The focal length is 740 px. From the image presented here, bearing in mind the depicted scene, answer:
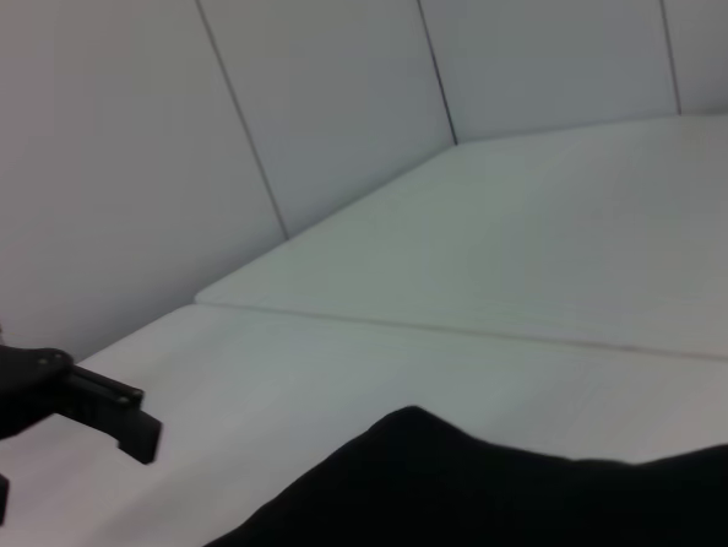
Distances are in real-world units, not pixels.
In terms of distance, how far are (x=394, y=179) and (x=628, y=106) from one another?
1.246ft

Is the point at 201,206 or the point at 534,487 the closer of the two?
the point at 534,487

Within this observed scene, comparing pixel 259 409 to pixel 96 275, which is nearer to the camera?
pixel 259 409

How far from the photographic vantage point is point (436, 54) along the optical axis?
1.287 meters

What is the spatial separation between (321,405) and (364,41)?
0.784 m

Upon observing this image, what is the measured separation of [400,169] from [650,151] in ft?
1.476

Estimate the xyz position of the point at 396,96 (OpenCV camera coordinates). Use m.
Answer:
(0.054, -0.297, 1.245)

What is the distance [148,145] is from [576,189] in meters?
0.536

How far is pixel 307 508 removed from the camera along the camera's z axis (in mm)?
438

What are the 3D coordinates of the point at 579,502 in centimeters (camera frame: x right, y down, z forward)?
(10.7, 11.4, 37.1)

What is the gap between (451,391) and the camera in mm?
530

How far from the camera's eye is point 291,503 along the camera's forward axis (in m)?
0.449

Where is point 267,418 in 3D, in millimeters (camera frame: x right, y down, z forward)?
(-75, 114, 583)

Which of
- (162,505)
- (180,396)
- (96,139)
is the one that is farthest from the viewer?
(96,139)

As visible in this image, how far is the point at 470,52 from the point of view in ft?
4.055

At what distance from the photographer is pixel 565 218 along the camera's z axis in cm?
78.9

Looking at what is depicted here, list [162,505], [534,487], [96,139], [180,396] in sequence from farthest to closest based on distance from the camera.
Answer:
[96,139], [180,396], [162,505], [534,487]

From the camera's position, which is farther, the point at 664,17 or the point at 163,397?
the point at 664,17

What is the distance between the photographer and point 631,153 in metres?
0.938

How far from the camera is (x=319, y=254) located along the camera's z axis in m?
0.971

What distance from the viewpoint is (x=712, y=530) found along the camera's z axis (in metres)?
0.329

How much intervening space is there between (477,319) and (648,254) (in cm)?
15.9

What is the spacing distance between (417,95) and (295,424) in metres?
0.844
